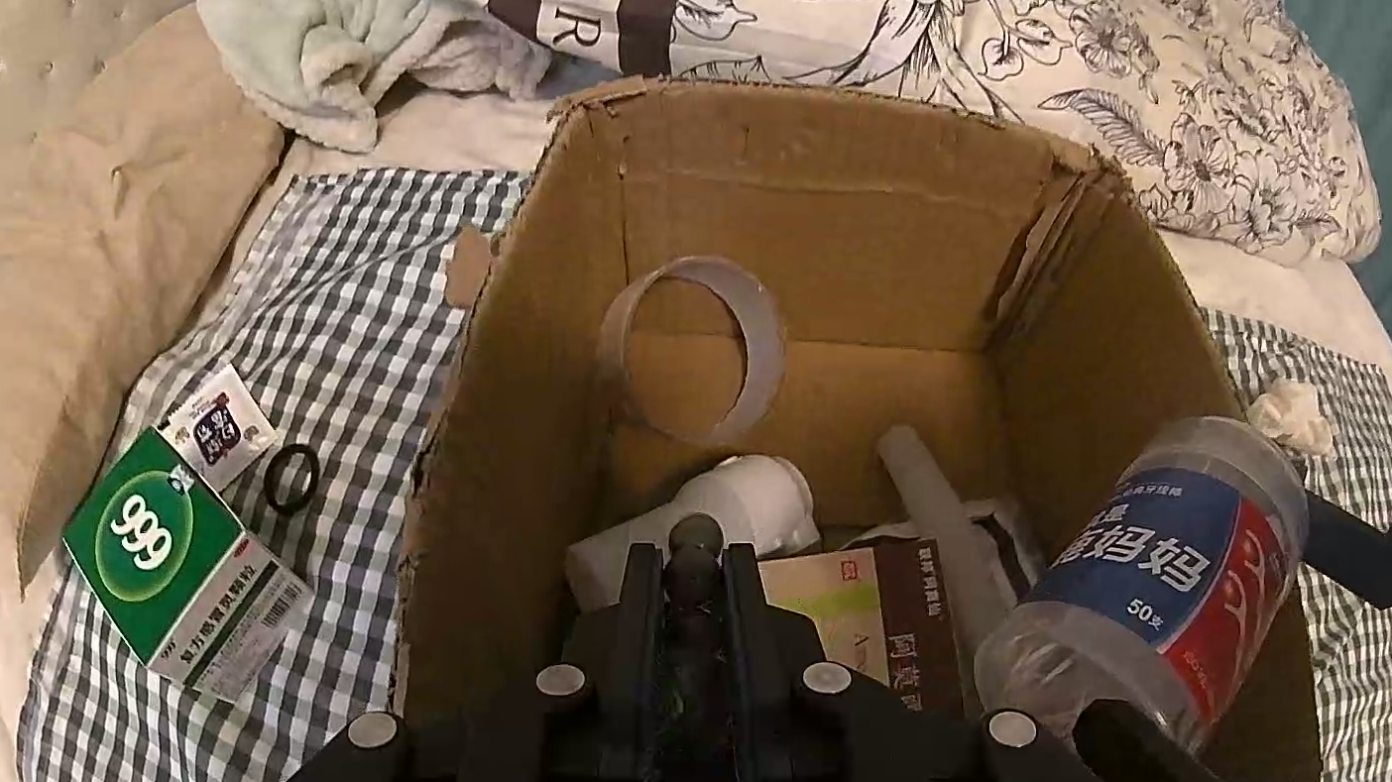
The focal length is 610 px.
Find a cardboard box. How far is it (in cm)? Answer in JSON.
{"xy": [967, 281], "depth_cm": 26.9}
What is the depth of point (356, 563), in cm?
25.2
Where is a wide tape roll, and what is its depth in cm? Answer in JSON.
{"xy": [752, 304], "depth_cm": 28.0}
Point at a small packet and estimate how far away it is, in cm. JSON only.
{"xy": [217, 429], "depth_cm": 27.4}
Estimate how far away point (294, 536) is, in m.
0.26
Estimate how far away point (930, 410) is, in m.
0.30
